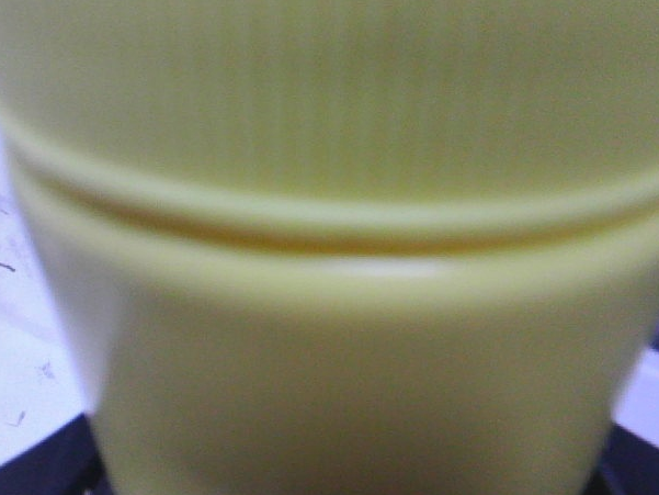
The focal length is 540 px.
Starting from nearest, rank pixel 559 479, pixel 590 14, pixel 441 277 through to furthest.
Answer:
pixel 559 479
pixel 590 14
pixel 441 277

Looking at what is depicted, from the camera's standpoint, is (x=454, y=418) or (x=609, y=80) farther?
(x=609, y=80)

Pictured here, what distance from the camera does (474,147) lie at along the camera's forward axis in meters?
0.155

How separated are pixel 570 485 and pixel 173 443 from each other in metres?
0.049

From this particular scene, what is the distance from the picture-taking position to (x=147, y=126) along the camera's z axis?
0.130 meters

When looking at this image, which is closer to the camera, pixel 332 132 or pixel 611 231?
pixel 332 132

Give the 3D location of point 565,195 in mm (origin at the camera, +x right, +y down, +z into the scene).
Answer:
(74, -16, 171)

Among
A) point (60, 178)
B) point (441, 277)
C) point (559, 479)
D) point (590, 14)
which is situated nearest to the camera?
point (559, 479)

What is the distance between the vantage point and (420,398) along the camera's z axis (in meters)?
0.079

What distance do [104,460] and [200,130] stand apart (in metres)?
0.106

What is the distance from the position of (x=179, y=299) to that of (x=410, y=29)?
10.1 centimetres

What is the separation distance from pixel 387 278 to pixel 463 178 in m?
0.069

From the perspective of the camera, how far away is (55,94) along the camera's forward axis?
4.22 inches

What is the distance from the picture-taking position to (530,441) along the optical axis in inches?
2.97

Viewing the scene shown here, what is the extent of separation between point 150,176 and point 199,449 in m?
0.104

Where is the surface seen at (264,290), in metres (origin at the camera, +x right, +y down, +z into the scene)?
(-0.015, 0.010, 0.126)

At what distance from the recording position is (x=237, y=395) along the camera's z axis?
7.7 cm

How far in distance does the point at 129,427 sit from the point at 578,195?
0.472ft

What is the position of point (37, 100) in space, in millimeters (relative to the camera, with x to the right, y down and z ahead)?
(-58, -29, 107)

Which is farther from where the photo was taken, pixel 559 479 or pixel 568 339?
pixel 568 339

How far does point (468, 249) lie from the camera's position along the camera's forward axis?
6.37 inches

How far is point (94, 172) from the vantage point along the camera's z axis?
6.38 inches

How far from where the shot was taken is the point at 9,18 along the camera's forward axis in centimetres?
8.7
